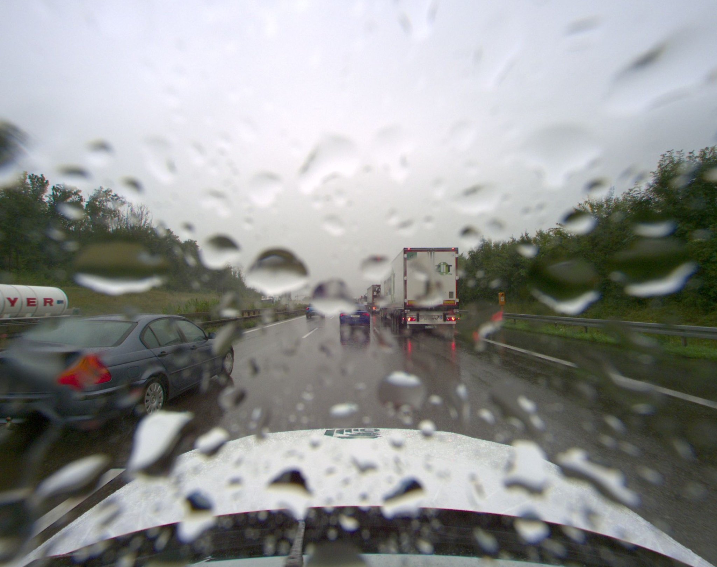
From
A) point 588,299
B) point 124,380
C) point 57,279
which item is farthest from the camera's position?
point 57,279

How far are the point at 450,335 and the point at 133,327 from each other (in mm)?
38177

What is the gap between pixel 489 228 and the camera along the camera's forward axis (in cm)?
1571

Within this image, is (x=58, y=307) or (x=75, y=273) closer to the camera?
(x=58, y=307)

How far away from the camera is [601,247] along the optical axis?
1859 centimetres

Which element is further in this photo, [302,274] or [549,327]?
[302,274]

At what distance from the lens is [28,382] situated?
10.4ft

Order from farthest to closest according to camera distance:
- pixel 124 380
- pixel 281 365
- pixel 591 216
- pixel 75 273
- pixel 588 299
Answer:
pixel 75 273
pixel 281 365
pixel 591 216
pixel 588 299
pixel 124 380

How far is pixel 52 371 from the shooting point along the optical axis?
3.20 meters

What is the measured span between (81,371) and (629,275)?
1977cm

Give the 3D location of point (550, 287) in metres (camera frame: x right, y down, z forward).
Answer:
(12.07, 0.29, 21.91)

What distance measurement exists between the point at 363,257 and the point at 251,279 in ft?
48.9

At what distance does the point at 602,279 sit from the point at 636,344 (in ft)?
28.9

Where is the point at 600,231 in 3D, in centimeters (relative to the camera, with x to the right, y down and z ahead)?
(1314, -277, 1914)

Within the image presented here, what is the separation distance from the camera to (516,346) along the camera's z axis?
11.1 meters

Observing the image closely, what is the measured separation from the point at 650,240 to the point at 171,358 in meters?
19.1

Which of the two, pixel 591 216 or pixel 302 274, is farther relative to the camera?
pixel 302 274

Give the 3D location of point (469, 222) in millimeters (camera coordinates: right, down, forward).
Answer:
(5050, -2697, 15839)

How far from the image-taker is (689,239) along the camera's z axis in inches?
547

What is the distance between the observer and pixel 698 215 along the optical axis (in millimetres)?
13779

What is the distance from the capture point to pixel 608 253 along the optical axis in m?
18.2

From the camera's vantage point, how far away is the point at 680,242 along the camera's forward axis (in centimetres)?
1434

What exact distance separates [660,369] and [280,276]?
36528 mm
